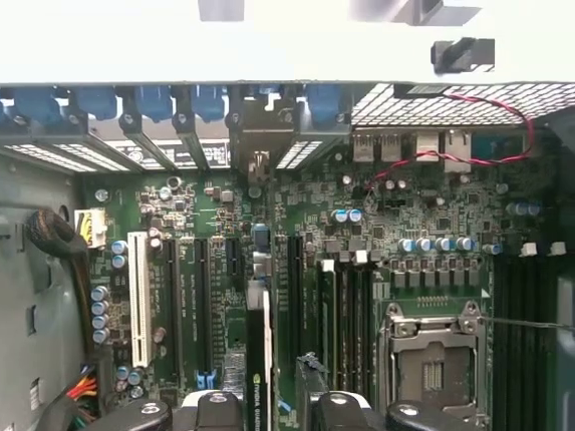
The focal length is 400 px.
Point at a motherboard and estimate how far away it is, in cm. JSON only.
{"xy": [346, 266], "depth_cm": 25.7}
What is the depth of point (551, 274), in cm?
27.1
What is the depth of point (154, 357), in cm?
26.3
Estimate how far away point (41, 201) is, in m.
0.21
